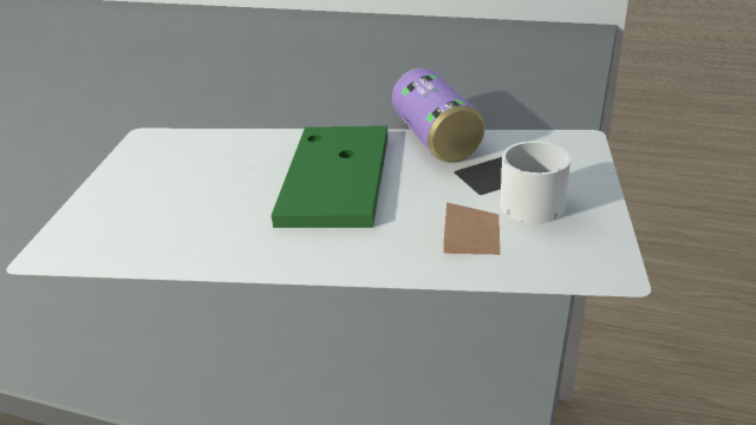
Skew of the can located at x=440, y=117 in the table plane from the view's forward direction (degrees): 16
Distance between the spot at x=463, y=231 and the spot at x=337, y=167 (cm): 17.0
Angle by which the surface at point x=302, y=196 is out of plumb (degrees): 90
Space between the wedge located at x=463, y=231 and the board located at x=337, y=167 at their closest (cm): 6.9
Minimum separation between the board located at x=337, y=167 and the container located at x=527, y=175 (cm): 12.2
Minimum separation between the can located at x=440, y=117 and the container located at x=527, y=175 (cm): 7.3
